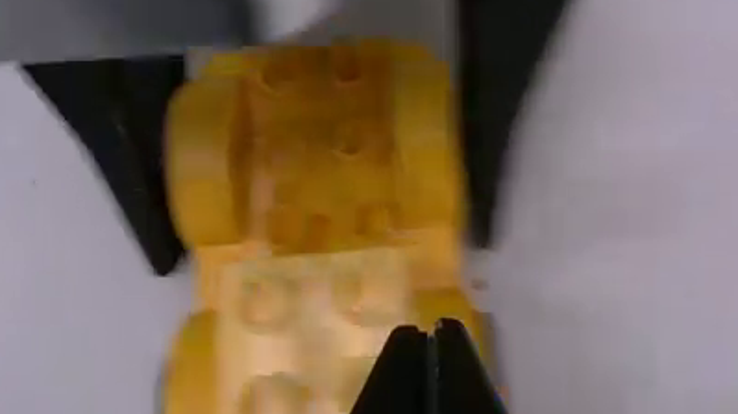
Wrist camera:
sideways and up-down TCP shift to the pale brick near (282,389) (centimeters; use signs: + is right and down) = [-2.5, 2.5]
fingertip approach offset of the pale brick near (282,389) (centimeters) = 1.8
